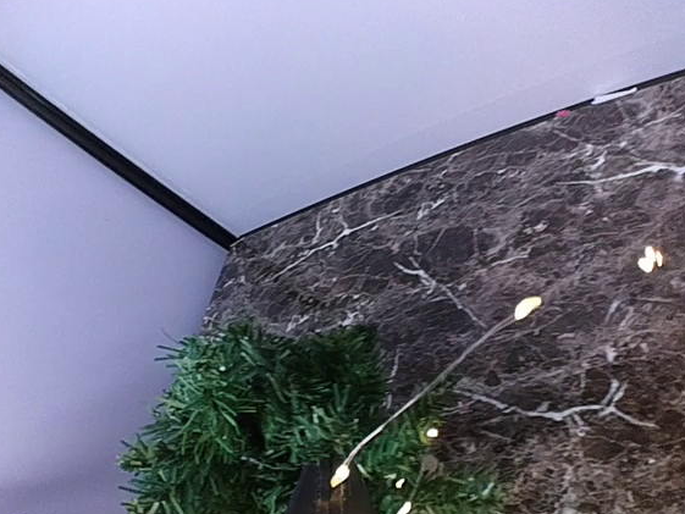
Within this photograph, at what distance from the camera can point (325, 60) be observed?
1.740 feet

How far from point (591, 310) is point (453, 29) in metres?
0.360

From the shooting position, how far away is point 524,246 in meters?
0.421

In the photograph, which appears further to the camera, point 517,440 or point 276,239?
point 276,239

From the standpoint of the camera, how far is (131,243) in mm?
775

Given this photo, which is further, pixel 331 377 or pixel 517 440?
pixel 517 440

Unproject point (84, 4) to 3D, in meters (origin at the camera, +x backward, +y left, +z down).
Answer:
(-0.476, 0.390, -0.392)

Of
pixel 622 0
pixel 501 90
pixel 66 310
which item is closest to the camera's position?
pixel 622 0

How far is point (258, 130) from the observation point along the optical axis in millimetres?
664

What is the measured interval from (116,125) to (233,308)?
16.71 inches

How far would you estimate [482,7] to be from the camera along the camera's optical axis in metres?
0.419

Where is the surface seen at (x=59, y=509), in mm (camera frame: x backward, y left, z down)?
(-521, 494, 442)

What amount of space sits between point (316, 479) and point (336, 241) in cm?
57.5

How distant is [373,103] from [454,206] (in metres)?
0.194

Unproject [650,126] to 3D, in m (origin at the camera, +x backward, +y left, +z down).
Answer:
(-0.374, -0.352, -0.150)

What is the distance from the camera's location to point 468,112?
55.5 cm

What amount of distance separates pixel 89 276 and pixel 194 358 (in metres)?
0.607

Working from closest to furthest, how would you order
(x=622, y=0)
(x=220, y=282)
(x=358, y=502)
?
(x=358, y=502), (x=622, y=0), (x=220, y=282)

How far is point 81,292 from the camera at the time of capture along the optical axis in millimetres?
672

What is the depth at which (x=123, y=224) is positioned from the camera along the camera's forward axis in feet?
2.527

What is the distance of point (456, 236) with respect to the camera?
49.5 centimetres

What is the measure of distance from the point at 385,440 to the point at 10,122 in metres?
0.858
